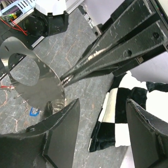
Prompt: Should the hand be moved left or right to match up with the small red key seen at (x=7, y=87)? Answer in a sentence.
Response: From the hand's current position, the small red key seen at (x=7, y=87) is to the left.

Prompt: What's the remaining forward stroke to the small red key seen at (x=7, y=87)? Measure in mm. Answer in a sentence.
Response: Ignoring sideways offset, the small red key seen at (x=7, y=87) is ahead of the fingertips along the tool axis by 182 millimeters.

